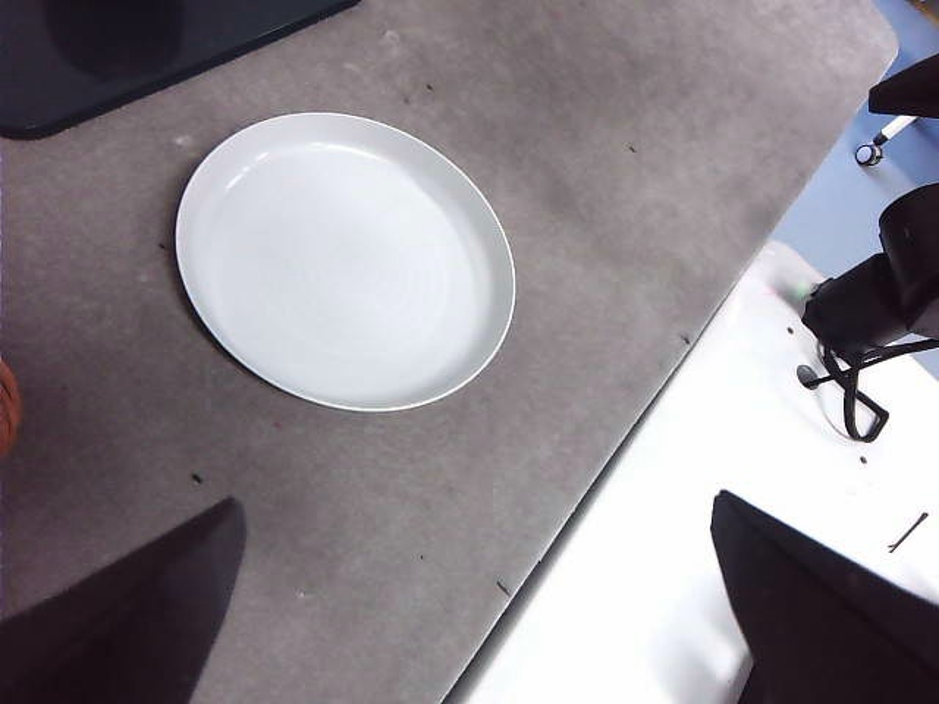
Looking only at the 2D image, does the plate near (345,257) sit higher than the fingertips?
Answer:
Yes.
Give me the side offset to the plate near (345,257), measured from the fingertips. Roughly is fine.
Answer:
8 cm to the left.
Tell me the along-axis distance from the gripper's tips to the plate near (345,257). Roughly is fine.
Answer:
27 cm.
